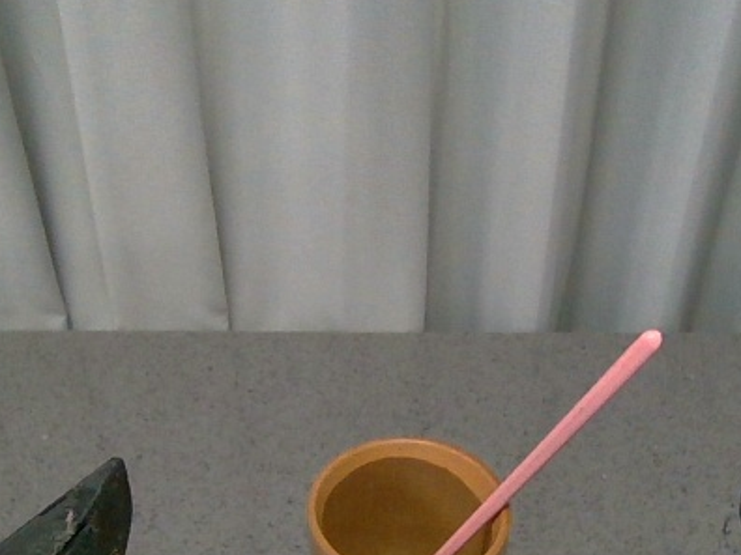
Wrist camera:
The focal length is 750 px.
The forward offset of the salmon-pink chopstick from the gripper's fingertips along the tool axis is 9.8 cm.
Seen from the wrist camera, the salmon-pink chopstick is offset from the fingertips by 7.1 cm right.
